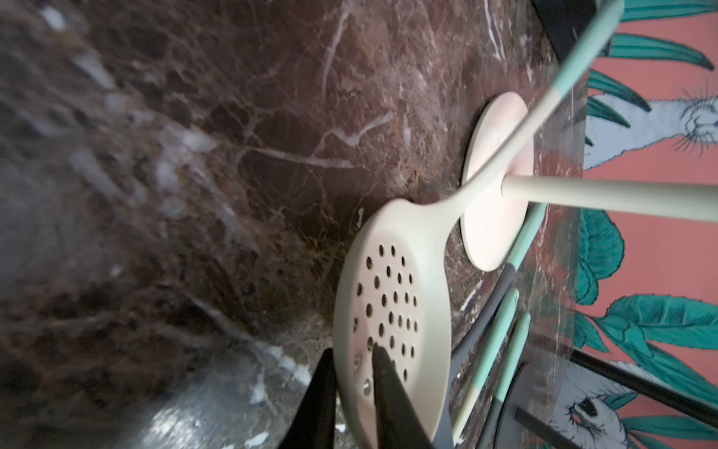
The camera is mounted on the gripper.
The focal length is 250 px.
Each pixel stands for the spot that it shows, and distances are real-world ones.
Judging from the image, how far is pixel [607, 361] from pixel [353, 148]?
Roughly 1.02 meters.
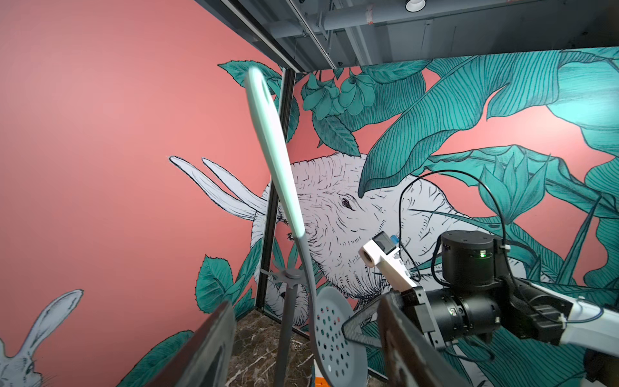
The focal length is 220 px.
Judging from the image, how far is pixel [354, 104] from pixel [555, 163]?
Roughly 0.56 meters.
